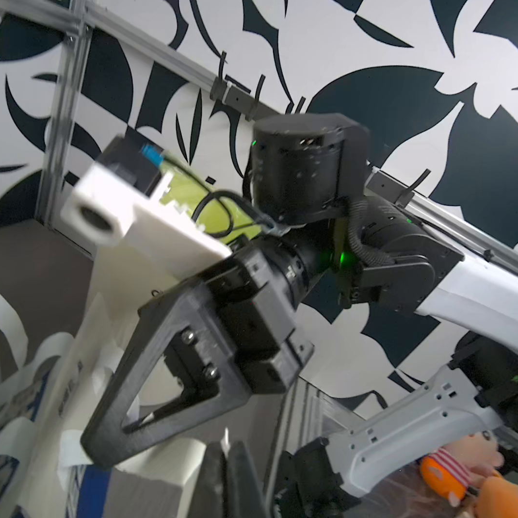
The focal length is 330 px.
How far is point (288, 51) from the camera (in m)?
0.563
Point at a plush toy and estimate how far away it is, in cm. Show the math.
Position in the image: (465, 461)
Edges: (431, 488), (495, 440)
Size in pixels = √((495 − 431)² + (488 − 440)²) = 80 px
Physical size ≈ 15.6 cm
Depth = focal length × physical size ÷ size in pixels = 330 × 15.6 ÷ 80 = 64.3 cm
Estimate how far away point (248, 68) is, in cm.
59.2
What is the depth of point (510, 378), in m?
0.326
